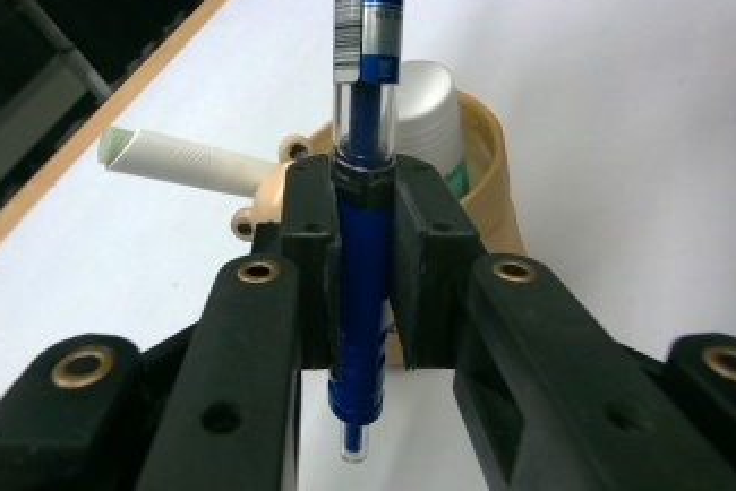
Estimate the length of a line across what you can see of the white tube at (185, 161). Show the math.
Physical span: about 1.2 cm
Endpoints: (181, 184), (190, 142)
Span in the image = sqrt((190 - 181)^2 + (184 - 142)^2) = 43 px
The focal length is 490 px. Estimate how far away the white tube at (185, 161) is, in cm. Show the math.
Depth = focal length * physical span / span in the image = 490 * 1.2 / 43 = 13.7 cm
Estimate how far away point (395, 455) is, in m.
0.18
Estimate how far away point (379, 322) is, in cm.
10.1
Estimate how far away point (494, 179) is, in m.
0.14
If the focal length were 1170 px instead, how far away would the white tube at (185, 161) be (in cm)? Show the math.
Depth = focal length * physical span / span in the image = 1170 * 1.2 / 43 = 32.7 cm
